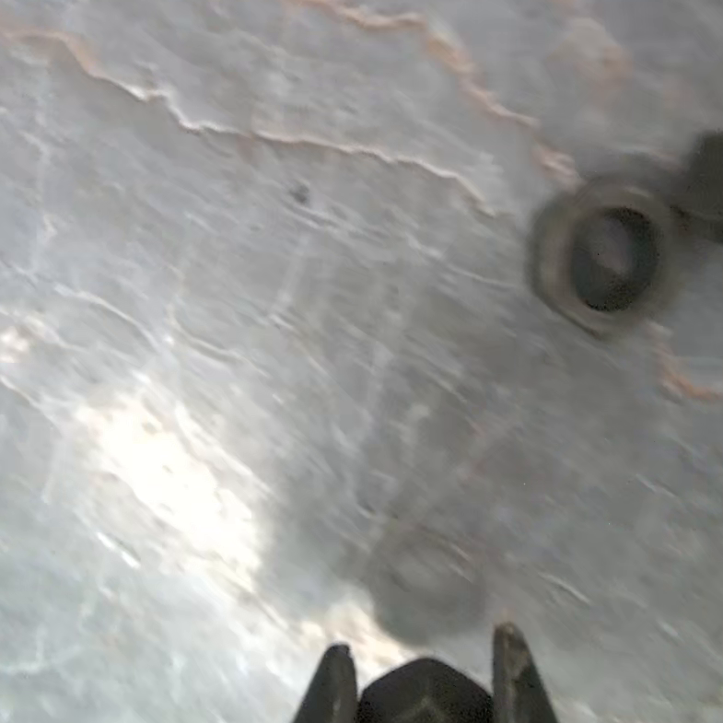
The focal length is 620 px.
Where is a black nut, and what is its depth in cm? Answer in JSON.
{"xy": [603, 296], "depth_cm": 10.0}
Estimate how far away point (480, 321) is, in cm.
10.3
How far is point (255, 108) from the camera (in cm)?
9.7
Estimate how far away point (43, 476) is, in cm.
10.6
